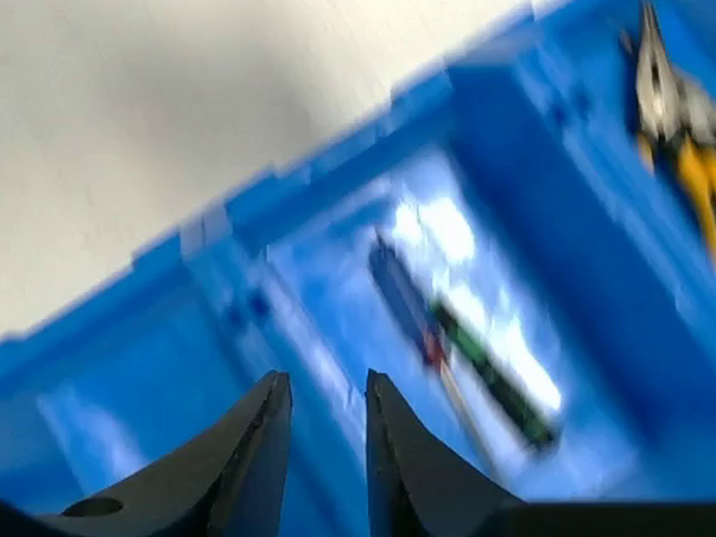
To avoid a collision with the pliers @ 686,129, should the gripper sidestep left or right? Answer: Left.
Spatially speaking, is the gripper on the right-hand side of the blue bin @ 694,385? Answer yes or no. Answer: No.
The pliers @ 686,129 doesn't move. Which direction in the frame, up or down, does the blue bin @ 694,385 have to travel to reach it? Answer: Up.
